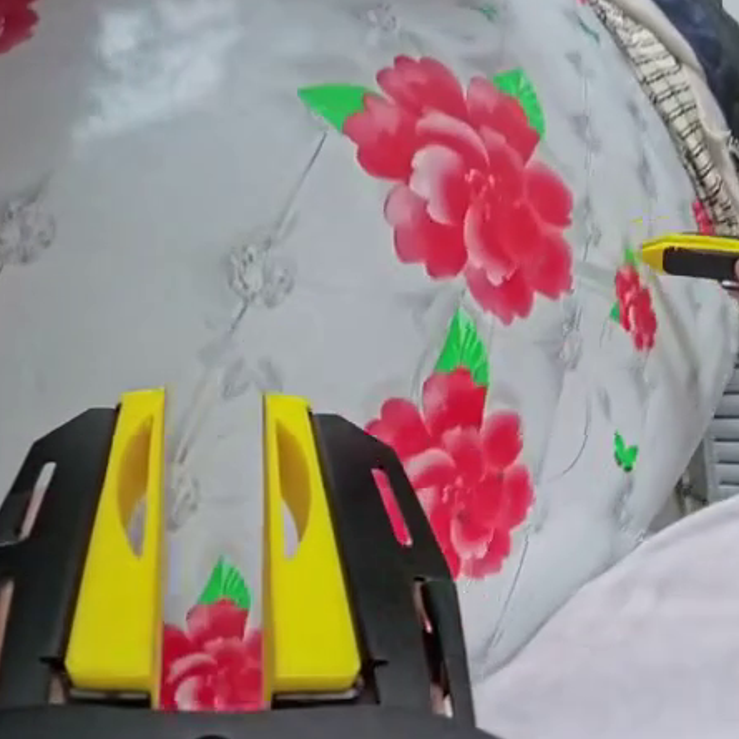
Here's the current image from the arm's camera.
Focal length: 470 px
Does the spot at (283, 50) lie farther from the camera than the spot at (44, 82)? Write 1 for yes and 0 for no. 1
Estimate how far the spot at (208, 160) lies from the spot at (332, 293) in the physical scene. As the crow flies, the spot at (332, 293) to the spot at (208, 160) is 9.6cm.
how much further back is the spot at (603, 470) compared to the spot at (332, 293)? Measured from the camera, the spot at (603, 470) sits behind the spot at (332, 293) by 10.4cm.
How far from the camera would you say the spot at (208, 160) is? The camera depth at the spot at (208, 160) is 22.0cm.
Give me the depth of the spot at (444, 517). The estimated depth of the spot at (444, 517) from the camera is 26.7cm.
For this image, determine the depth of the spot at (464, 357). The spot at (464, 357) is at a depth of 28.5cm.
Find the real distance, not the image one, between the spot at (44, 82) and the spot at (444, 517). The real-world distance between the spot at (44, 82) and the spot at (444, 517) is approximately 32.8cm.
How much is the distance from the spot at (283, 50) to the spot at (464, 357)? The spot at (464, 357) lies at a distance from the spot at (283, 50) of about 21.9cm.
